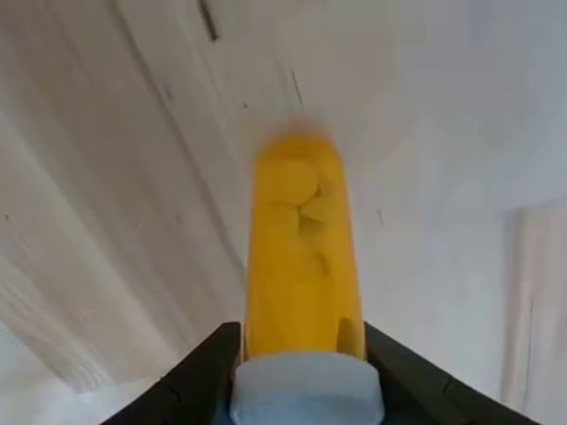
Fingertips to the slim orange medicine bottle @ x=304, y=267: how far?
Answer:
2.7 centimetres.
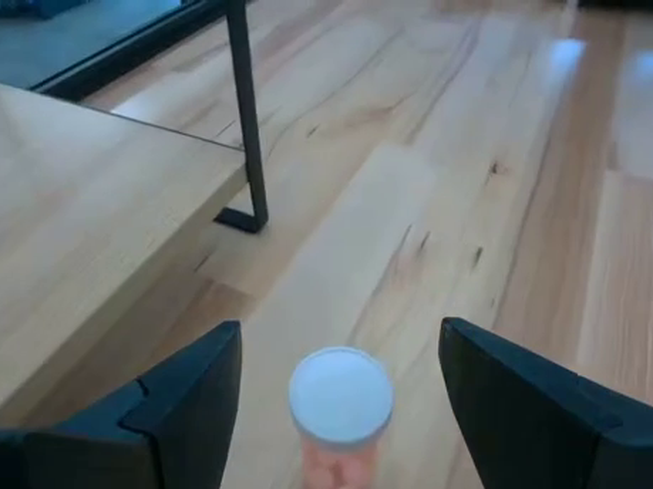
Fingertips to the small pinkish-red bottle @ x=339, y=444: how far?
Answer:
2.5 centimetres.
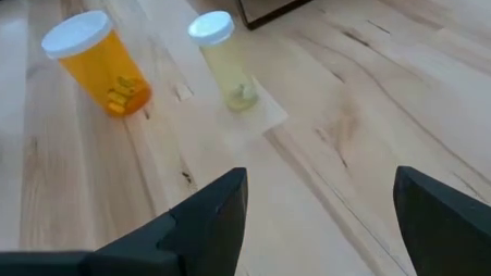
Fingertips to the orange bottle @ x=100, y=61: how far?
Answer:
19.1 centimetres.
